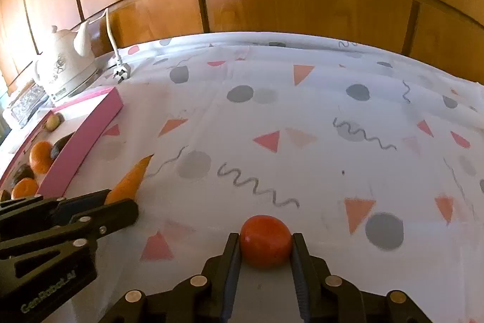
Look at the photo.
Query: Drawing a vertical line through the red tomato near 265,236, how many of the carrot near 127,188 and the red tomato near 265,236 lie strictly to its right in the picture: none or one?
Result: none
Query: A horizontal scan of the image sees the red tomato near 265,236 before the carrot near 127,188. At which edge, left or right, does the scan finish?
Result: left
